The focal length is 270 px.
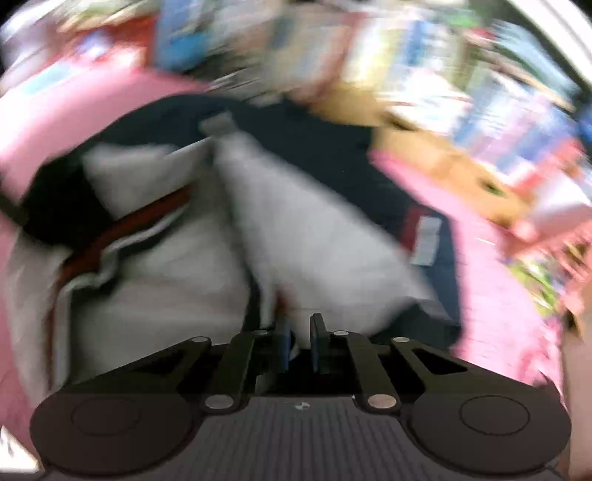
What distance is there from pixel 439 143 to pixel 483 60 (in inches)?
7.73

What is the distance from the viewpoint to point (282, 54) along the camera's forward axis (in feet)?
1.35

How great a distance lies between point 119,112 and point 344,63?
15.17 inches

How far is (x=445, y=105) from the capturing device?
0.39 meters

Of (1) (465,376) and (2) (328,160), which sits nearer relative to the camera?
(1) (465,376)

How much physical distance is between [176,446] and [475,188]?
0.58 metres

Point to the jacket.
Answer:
[315, 229]

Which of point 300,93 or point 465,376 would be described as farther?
point 300,93

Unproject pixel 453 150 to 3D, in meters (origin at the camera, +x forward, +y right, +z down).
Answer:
(0.433, 0.268, -0.191)

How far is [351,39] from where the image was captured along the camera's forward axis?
384 millimetres

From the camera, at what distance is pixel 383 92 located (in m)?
0.42

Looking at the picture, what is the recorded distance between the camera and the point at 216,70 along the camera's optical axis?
16.19 inches

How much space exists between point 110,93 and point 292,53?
317 mm

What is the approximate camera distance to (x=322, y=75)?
41.0 centimetres

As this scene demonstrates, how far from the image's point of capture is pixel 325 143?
15.20 inches

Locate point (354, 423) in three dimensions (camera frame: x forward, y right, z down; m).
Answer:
(0.048, 0.010, 0.033)

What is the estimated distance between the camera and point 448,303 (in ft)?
0.95

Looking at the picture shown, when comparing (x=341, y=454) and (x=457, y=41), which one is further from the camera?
(x=457, y=41)
